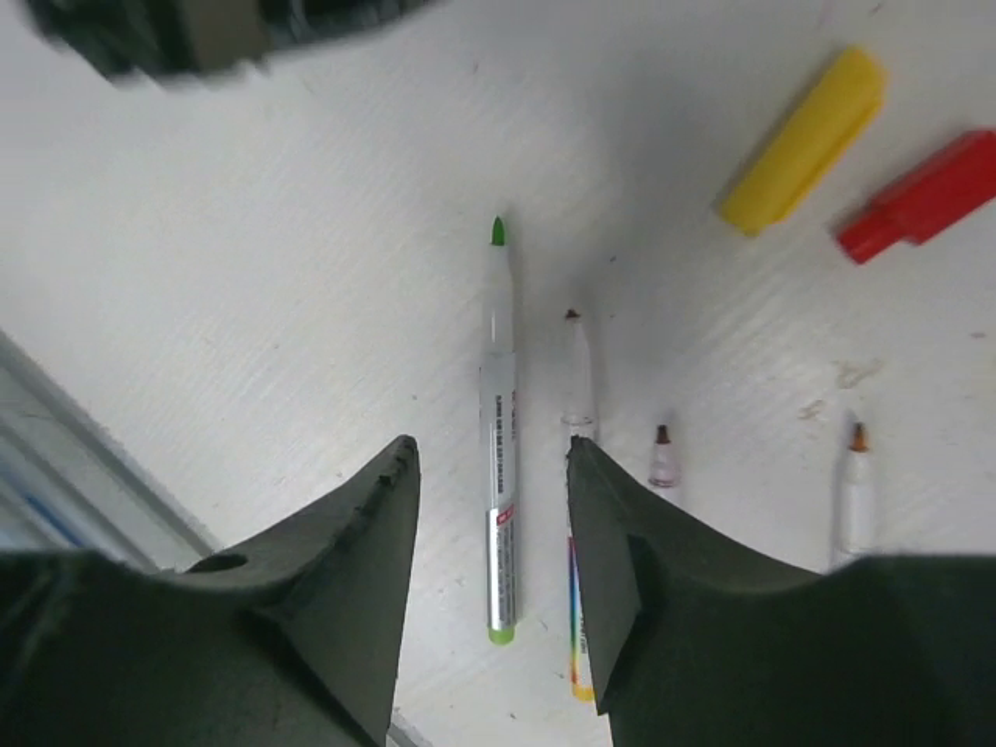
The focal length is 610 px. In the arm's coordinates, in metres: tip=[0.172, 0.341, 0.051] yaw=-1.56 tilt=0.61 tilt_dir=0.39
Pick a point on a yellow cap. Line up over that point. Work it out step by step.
Yellow cap: pixel (842, 105)
Where the gripper would land: (521, 407)
Offset right in the image ≈ 0.071 m
Offset up in the image ≈ 0.079 m
Image right, in the arm's axes = (cos(yaw), sin(yaw)) = (cos(-1.56), sin(-1.56)) = (0.011, -1.000)
Image up, in the arm's axes = (-sin(yaw), cos(yaw)) = (1.000, 0.011)
Move = offset right × image right + offset up × image up = 0.071 × (0.011, -1.000) + 0.079 × (1.000, 0.011) = (0.080, -0.070) m
New position = tip + move = (0.172, 0.341) + (0.080, -0.070) = (0.252, 0.271) m
Distance to move = √(0.080² + (-0.070)²) = 0.106 m
Lined up already (within 0.02 m)? 0.106 ≥ 0.02, so no
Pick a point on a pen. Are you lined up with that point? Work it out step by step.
Pen: pixel (500, 439)
Where the gripper would land: (521, 407)
Offset right in the image ≈ -0.006 m
Offset up in the image ≈ -0.010 m
Image right, in the arm's axes = (cos(yaw), sin(yaw)) = (cos(-1.56), sin(-1.56)) = (0.011, -1.000)
Image up, in the arm's axes = (-sin(yaw), cos(yaw)) = (1.000, 0.011)
Move = offset right × image right + offset up × image up = -0.006 × (0.011, -1.000) + (-0.010) × (1.000, 0.011) = (-0.010, 0.006) m
New position = tip + move = (0.172, 0.341) + (-0.010, 0.006) = (0.162, 0.347) m
Distance to move = √((-0.010)² + 0.006²) = 0.012 m
Lined up (within 0.02 m)? 0.012 < 0.02, so yes
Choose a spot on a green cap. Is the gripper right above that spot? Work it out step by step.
Green cap: pixel (500, 637)
Where the gripper would land: (521, 407)
Offset right in the image ≈ -0.005 m
Offset up in the image ≈ -0.080 m
Image right, in the arm's axes = (cos(yaw), sin(yaw)) = (cos(-1.56), sin(-1.56)) = (0.011, -1.000)
Image up, in the arm's axes = (-sin(yaw), cos(yaw)) = (1.000, 0.011)
Move = offset right × image right + offset up × image up = -0.005 × (0.011, -1.000) + (-0.080) × (1.000, 0.011) = (-0.080, 0.004) m
New position = tip + move = (0.172, 0.341) + (-0.080, 0.004) = (0.092, 0.345) m
Distance to move = √((-0.080)² + 0.004²) = 0.080 m
Lined up (within 0.02 m)? 0.080 ≥ 0.02, so no
